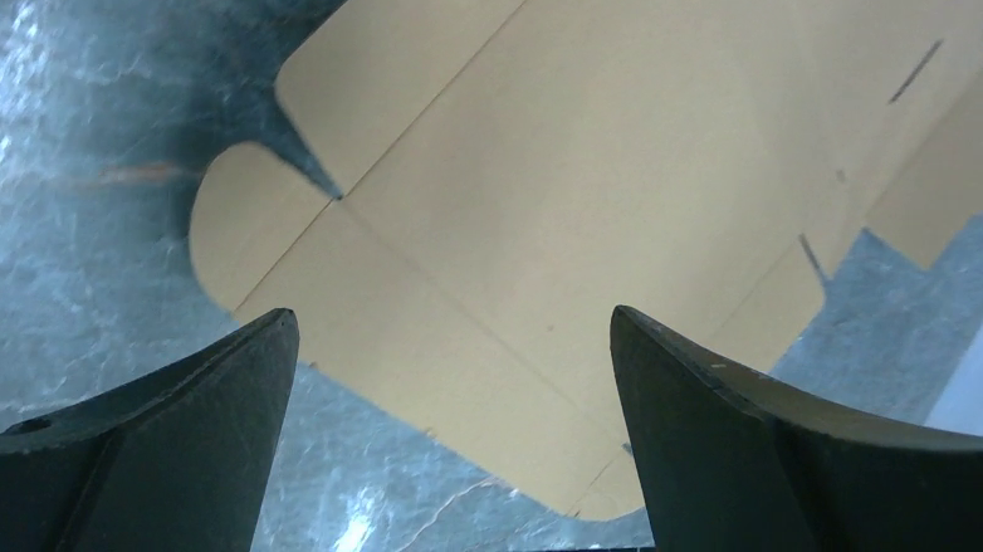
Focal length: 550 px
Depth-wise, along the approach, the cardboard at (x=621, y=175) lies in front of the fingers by 12.4 cm.
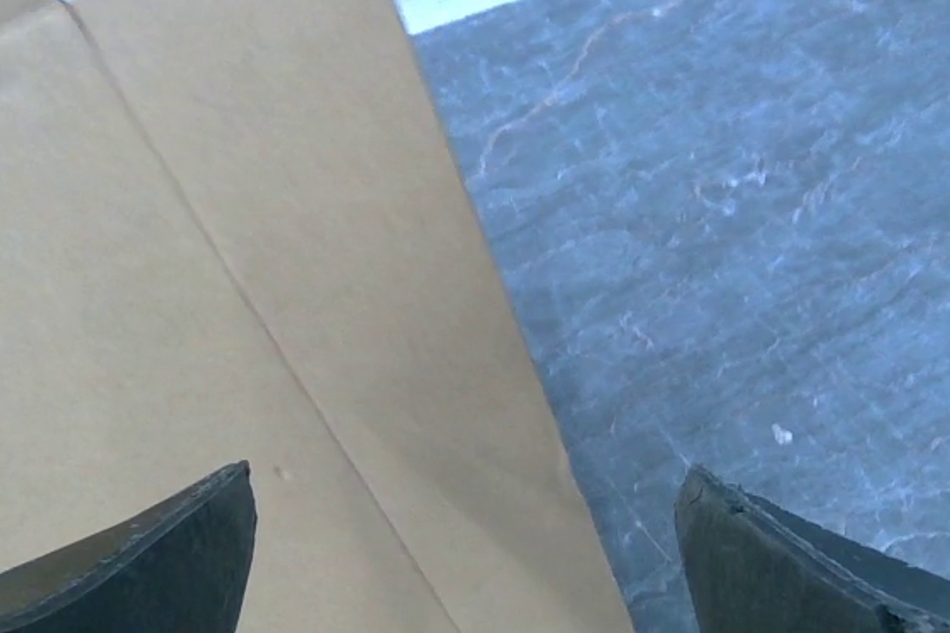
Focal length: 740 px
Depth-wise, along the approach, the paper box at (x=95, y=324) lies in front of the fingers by 4.8 cm.
